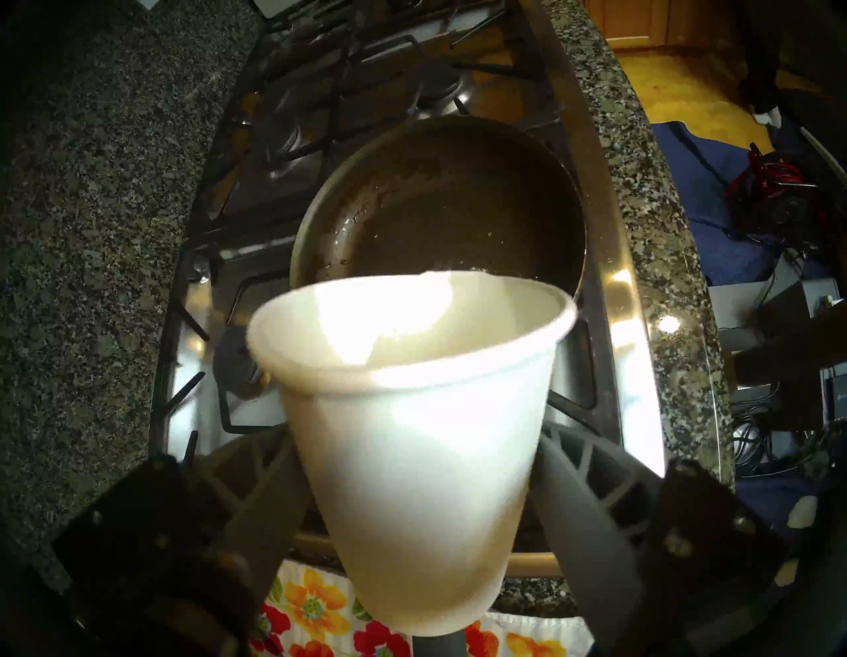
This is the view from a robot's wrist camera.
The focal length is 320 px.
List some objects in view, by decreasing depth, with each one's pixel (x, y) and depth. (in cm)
- blue mat: [725, 260]; 87.5 cm
- gas stove: [322, 80]; 39.2 cm
- dark frying pan: [450, 192]; 24.6 cm
- floral kitchen towel: [307, 611]; 24.3 cm

